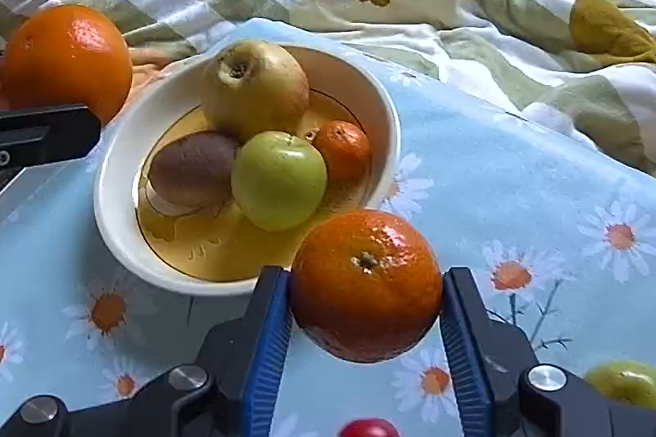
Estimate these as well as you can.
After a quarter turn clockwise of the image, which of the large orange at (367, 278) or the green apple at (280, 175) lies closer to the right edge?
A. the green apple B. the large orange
A
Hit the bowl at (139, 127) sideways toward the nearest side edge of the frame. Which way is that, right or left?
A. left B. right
A
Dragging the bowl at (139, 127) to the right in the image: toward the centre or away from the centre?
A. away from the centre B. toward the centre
B
